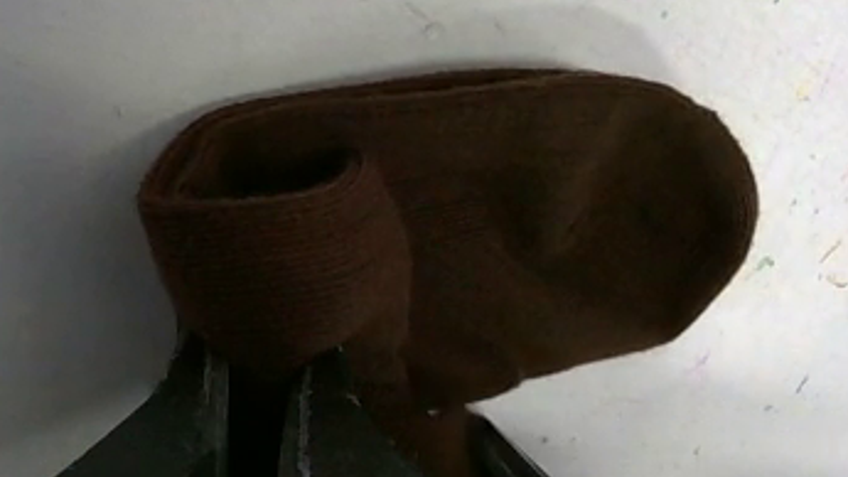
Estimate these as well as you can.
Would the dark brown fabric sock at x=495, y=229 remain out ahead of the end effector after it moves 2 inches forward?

nope

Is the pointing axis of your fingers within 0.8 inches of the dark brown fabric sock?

nope

